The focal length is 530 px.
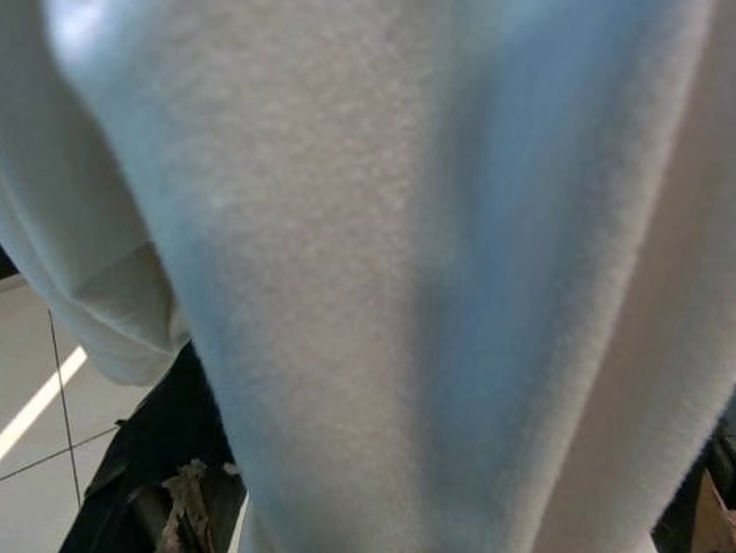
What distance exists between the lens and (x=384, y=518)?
0.07 m

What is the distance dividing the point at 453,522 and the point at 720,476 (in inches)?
1.39

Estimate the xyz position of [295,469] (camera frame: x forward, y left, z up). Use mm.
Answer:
(65, 9, -23)

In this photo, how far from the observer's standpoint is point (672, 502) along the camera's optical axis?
0.07 metres

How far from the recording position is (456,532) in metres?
0.07

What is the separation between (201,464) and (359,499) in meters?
0.02

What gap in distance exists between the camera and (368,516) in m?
0.07

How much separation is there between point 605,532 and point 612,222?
0.04m

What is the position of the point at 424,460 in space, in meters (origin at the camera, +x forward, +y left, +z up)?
(0.065, -0.007, -0.022)

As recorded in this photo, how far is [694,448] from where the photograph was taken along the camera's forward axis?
60mm

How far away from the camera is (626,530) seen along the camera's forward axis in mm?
65

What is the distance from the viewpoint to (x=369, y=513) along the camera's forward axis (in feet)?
0.23

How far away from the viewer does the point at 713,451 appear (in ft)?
0.23

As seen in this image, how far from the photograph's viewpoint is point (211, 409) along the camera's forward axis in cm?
7.2

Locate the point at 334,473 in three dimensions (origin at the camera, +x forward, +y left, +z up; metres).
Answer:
(0.066, 0.004, -0.024)

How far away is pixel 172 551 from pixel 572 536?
0.05 m
